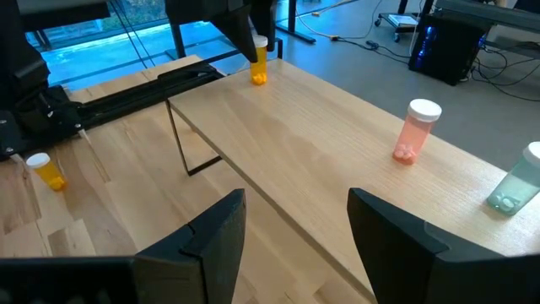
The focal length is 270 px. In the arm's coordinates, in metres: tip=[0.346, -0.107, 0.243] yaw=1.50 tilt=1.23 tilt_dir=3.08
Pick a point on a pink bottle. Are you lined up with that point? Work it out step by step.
Pink bottle: pixel (424, 110)
Going straight down, the gripper lands: below the picture
Gap right in the picture ≈ 0.120 m
Gap up in the picture ≈ 0.135 m
Picture right, in the arm's axes = (cos(yaw), sin(yaw)) = (cos(1.50), sin(1.50)) = (0.071, 0.997)
Picture up, in the arm's axes = (-sin(yaw), cos(yaw)) = (-0.997, 0.071)
Move = gap right · picture right + gap up · picture up = 0.120 · (0.071, 0.997) + 0.135 · (-0.997, 0.071) = (-0.126, 0.129) m
Goal = tip + move = (0.346, -0.107) + (-0.126, 0.129) = (0.220, 0.022) m
Distance to move = √((-0.126)² + 0.129²) = 0.180 m
Lined up (within 0.02 m)? 0.180 ≥ 0.02, so no
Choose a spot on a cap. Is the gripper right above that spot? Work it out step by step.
Cap: pixel (259, 39)
Going straight down, the gripper lands: below the picture
Gap right in the picture ≈ -0.035 m
Gap up in the picture ≈ 0.319 m
Picture right, in the arm's axes = (cos(yaw), sin(yaw)) = (cos(1.50), sin(1.50)) = (0.071, 0.997)
Picture up, in the arm's axes = (-sin(yaw), cos(yaw)) = (-0.997, 0.071)
Move = gap right · picture right + gap up · picture up = -0.035 · (0.071, 0.997) + 0.319 · (-0.997, 0.071) = (-0.321, -0.012) m
Goal = tip + move = (0.346, -0.107) + (-0.321, -0.012) = (0.025, -0.119) m
Distance to move = √((-0.321)² + (-0.012)²) = 0.321 m
Lined up (within 0.02 m)? 0.321 ≥ 0.02, so no
